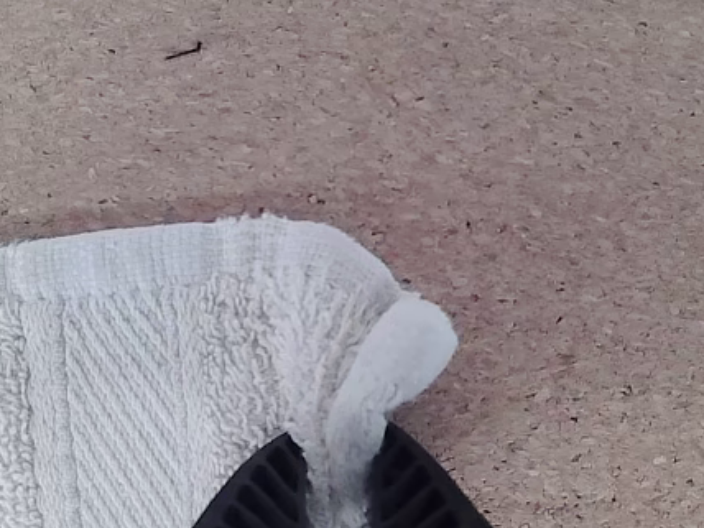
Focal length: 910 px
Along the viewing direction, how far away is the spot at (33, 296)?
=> 5 in.
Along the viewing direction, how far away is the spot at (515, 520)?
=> 5 in.
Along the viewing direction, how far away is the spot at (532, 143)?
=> 5 in.
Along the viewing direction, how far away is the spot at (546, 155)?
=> 5 in.
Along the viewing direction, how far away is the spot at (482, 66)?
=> 5 in.
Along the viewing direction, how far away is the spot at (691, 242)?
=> 5 in.
